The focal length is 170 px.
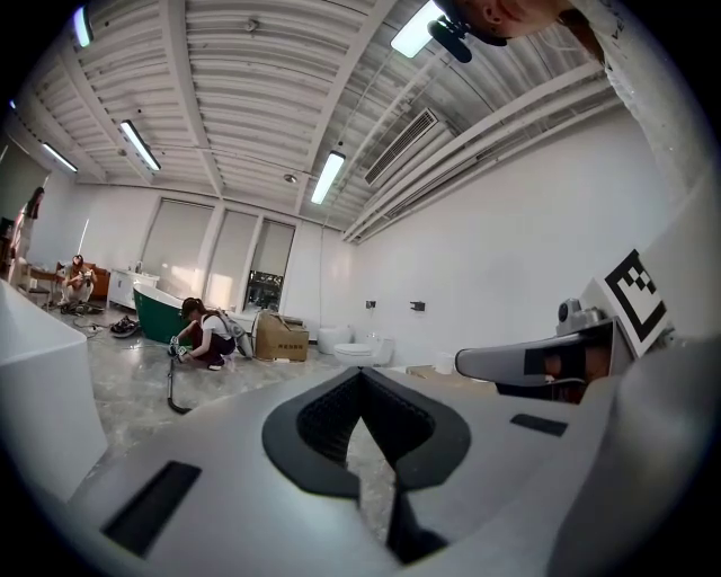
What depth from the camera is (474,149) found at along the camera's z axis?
4.021 ft

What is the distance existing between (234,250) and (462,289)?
13.268 ft

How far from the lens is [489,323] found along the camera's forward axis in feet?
4.06

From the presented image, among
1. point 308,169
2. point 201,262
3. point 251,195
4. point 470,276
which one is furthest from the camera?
point 251,195

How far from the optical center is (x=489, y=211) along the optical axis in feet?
4.50

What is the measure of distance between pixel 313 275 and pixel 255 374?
2395mm

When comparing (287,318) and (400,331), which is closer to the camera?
(400,331)

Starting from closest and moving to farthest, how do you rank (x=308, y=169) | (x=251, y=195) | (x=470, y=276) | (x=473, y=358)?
(x=473, y=358), (x=470, y=276), (x=308, y=169), (x=251, y=195)

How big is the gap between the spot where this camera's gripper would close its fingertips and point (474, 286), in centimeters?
171.7

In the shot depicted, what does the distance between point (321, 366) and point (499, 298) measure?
2329 mm

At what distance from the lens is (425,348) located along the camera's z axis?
1.79 m

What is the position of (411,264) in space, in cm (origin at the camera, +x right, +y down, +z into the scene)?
(73.4, -28.9, 226.8)

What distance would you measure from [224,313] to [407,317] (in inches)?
88.87

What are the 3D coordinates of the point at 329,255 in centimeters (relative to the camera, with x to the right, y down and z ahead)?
(-66.2, -69.1, 384.7)

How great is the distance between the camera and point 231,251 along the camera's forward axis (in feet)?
10.10

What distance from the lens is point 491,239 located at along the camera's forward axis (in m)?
1.34

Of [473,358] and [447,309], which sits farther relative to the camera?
[447,309]

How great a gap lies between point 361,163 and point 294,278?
2.52 m

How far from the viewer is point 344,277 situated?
3940mm

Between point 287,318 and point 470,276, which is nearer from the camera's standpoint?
point 470,276

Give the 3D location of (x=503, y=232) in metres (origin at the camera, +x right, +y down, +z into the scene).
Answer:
(1.314, -0.478, 1.238)

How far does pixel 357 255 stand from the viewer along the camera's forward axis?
3.85 meters

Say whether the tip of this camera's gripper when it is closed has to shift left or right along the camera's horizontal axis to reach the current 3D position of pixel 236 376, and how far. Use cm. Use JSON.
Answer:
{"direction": "left", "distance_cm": 128.2}

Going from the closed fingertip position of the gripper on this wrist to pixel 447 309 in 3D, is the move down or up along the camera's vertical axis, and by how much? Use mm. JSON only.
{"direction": "down", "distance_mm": 199}

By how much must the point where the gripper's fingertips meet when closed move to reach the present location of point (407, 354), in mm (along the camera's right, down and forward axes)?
(606, 817, 1896)

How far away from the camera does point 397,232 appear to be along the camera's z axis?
2712 millimetres

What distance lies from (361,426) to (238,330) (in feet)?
5.67
